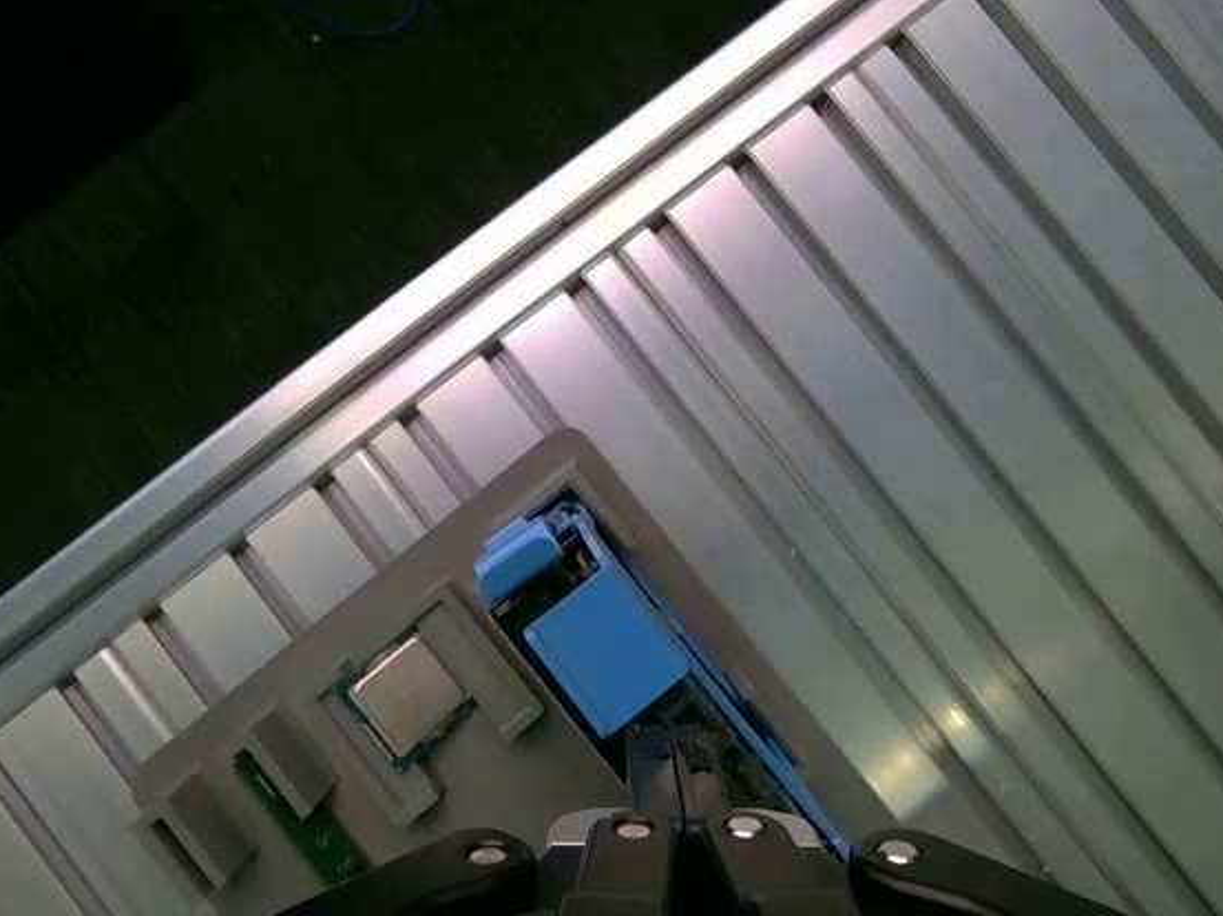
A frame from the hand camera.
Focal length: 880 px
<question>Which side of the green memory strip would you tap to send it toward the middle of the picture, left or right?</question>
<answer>Left</answer>
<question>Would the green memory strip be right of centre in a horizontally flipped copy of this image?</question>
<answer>Yes</answer>
